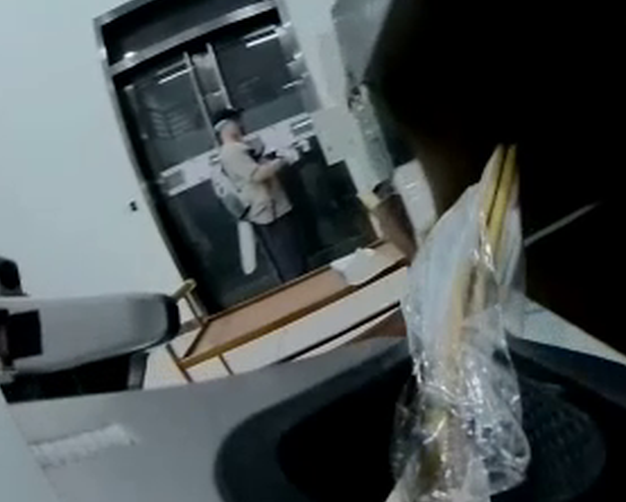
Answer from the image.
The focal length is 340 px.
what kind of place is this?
an indoor room with pale walls
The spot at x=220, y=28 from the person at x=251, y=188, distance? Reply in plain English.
The spot at x=220, y=28 and the person at x=251, y=188 sit about 1.54 m from each other.
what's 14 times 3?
it's 42
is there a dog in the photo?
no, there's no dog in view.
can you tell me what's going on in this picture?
it's a tilted, blurry indoor view with a clear plastic bag holding thin yellowish sticks up close, and someone in a cap standing by dark glass doors in the background.
